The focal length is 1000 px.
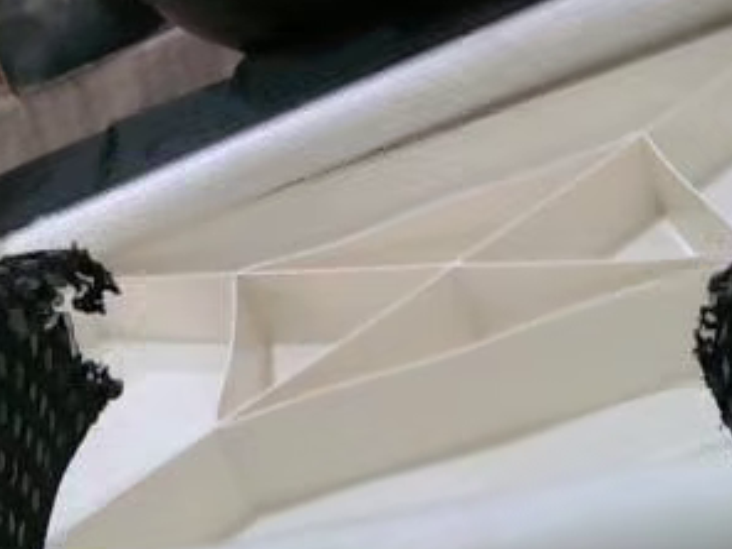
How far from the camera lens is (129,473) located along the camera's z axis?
1.091 feet

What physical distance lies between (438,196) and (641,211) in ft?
0.295

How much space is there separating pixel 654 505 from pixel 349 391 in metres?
0.127

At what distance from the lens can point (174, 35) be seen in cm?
105.5

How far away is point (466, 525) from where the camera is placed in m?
0.193

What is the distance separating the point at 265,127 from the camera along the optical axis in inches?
17.75

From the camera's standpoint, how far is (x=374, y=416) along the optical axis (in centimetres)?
29.9

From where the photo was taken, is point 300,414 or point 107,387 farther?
point 300,414

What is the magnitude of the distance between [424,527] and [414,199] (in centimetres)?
24.7

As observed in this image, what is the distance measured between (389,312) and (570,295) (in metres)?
0.058

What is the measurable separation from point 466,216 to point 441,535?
0.695 feet

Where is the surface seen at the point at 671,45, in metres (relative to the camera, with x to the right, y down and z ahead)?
(0.133, -0.100, 0.439)

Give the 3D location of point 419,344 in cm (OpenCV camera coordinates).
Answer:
(1.7, 2.3, 32.9)

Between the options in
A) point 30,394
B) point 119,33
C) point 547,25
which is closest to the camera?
point 30,394

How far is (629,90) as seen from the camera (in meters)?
0.425

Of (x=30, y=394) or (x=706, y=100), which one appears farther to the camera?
(x=706, y=100)

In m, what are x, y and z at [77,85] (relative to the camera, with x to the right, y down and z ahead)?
(-0.313, -0.205, 1.051)

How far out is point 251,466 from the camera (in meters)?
0.296

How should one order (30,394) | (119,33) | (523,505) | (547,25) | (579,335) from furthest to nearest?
(119,33)
(547,25)
(579,335)
(523,505)
(30,394)

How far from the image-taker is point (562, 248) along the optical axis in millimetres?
364

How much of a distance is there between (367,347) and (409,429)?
34mm

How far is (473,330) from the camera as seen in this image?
332 mm

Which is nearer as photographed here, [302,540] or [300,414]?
[302,540]
